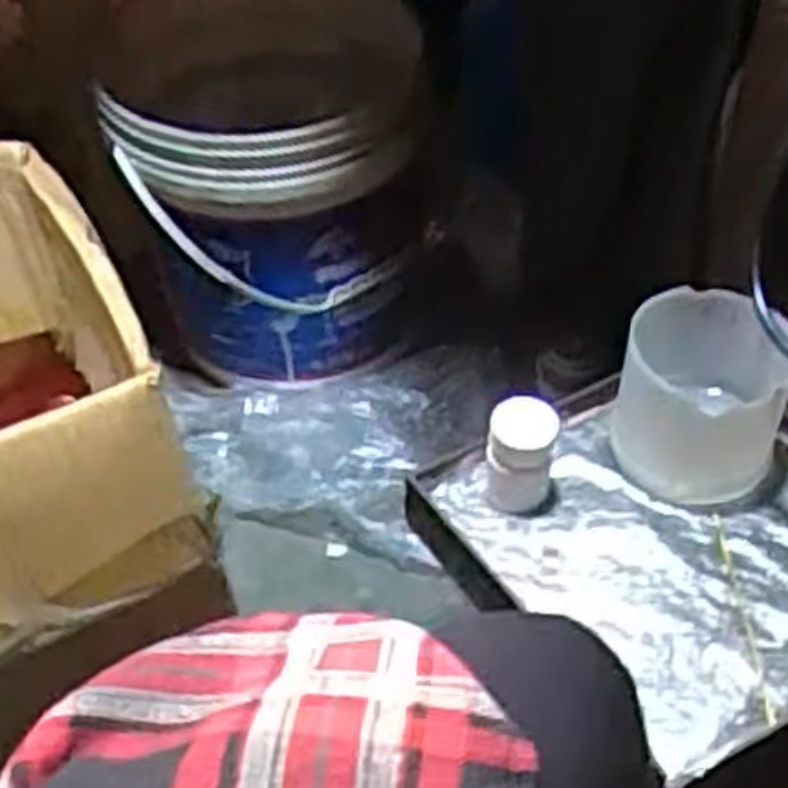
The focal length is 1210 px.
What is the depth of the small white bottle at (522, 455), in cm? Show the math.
Edges: (529, 395), (510, 514)
Real size ≈ 6.2 cm
Size in pixels = √((529 − 510)² + (514 − 395)²) = 121 px
Distance = focal length × real size / size in pixels = 1210 × 6.2 / 121 = 62.0 cm
